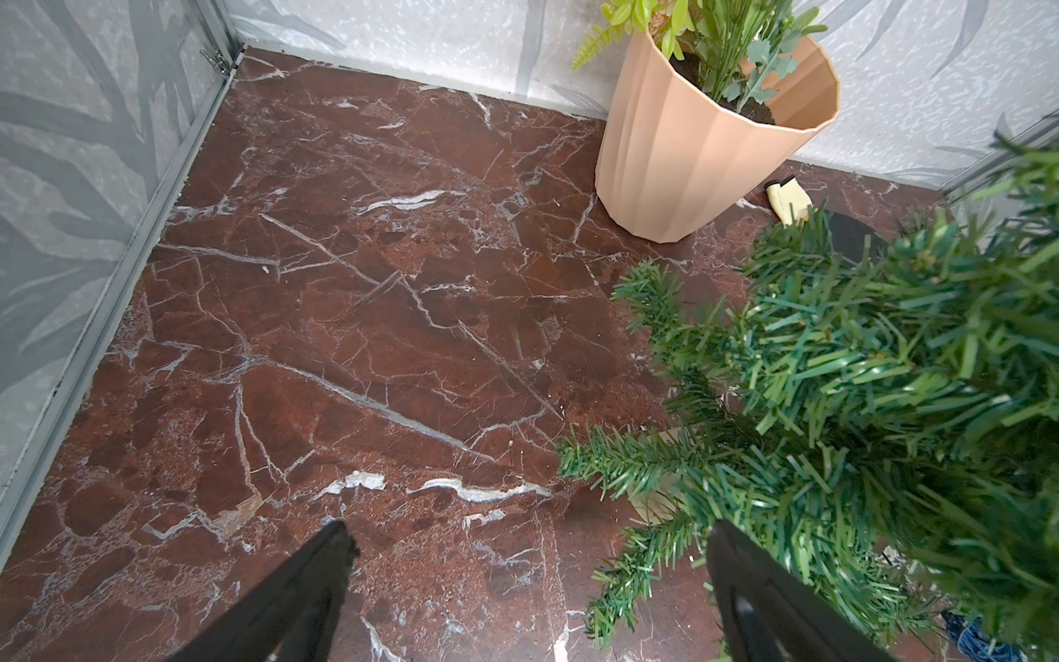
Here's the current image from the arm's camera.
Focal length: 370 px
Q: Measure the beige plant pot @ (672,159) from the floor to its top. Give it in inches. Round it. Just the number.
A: 7
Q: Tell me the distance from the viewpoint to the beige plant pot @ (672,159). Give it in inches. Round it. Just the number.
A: 14
